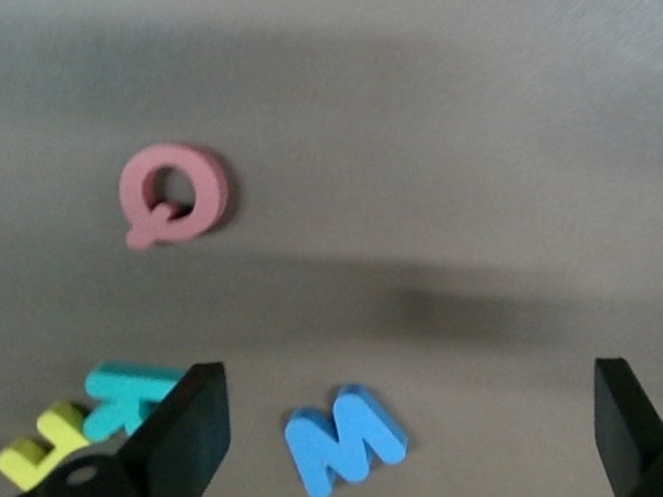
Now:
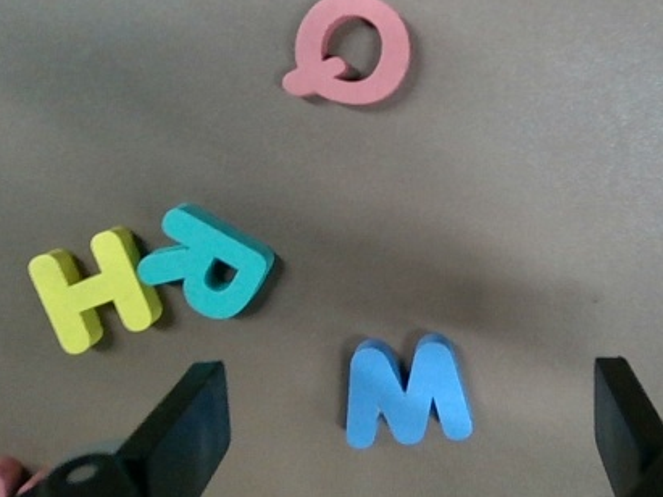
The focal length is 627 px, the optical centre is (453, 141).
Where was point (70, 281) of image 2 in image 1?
[35, 462]
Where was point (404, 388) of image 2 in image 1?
[336, 439]
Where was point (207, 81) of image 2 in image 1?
[71, 261]
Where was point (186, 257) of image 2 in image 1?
[117, 408]
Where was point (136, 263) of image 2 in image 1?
[81, 428]
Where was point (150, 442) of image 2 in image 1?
on the gripper
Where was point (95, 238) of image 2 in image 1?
[39, 421]
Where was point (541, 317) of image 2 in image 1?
[426, 339]
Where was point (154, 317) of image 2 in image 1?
hidden
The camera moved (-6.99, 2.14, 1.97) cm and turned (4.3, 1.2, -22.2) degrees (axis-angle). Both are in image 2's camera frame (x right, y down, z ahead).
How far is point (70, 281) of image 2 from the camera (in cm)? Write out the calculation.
Same point in image 1: (35, 462)
Lens distortion: small
With the camera's turn undone = (35, 462) rotated by (-4.3, -1.2, 22.2) degrees = (-102, 331)
Disparity in x = -102 - 70 = -172 px
Pixels from centre = -102 - 453 = -555 px
Depth = (focal length * move right - pixels from centre * move ahead) / disparity = (627 * (-6.99) - (-555) * 1.97) / (-172) = (-4382.73 - (-1093.35)) / (-172) = -3289.38 / (-172) = 19.1 cm
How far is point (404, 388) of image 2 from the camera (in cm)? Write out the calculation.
Same point in image 1: (336, 439)
Lens distortion: small
With the camera's turn undone = (336, 439) rotated by (-4.3, -1.2, 22.2) degrees = (200, 427)
Disparity in x = 200 - 404 = -204 px
Pixels from centre = 200 - 453 = -253 px
Depth = (focal length * move right - pixels from centre * move ahead) / disparity = (627 * (-6.99) - (-253) * 1.97) / (-204) = (-4382.73 - (-498.41)) / (-204) = -3884.32 / (-204) = 19.0 cm
